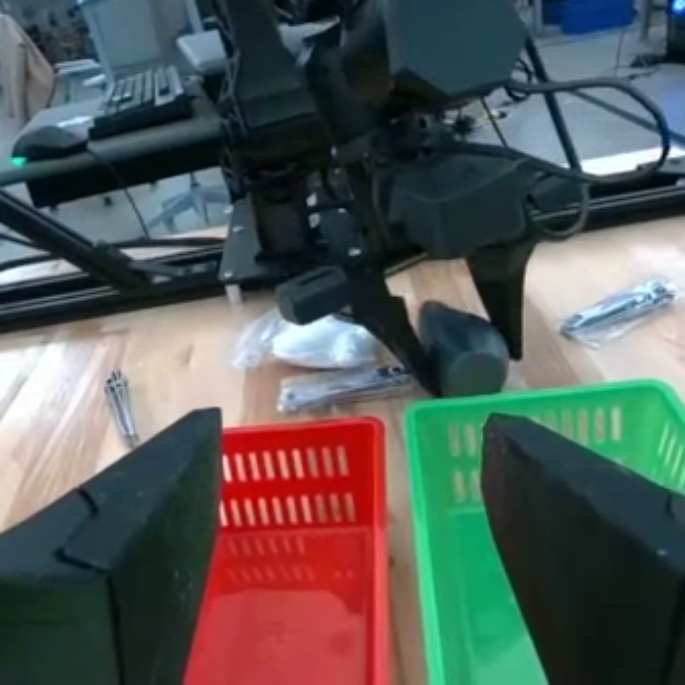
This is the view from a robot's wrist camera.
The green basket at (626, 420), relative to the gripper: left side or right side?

Right.

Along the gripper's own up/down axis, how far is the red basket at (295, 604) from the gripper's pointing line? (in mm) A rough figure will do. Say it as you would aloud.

Down one hundred sixty-four millimetres.

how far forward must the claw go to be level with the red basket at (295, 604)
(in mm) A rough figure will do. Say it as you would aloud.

One hundred thirty-two millimetres.

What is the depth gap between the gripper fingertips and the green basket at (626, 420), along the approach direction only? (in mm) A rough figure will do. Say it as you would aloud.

One hundred sixty-two millimetres.

